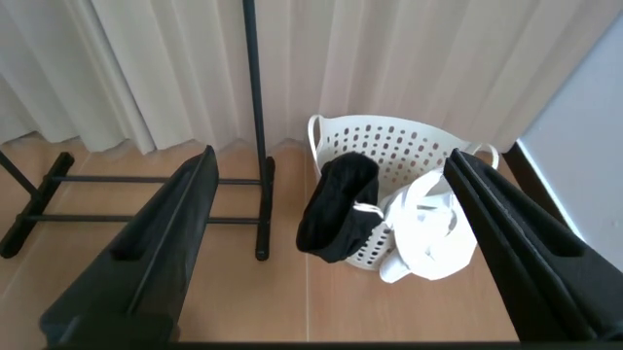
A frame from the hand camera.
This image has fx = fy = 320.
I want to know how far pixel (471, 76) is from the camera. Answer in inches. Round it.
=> 41in
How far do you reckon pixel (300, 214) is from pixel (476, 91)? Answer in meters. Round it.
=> 0.73m
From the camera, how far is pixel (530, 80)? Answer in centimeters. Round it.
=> 104cm
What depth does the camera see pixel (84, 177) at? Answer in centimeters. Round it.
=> 111cm
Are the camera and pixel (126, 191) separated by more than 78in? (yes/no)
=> no
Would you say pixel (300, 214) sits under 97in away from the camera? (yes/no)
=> yes
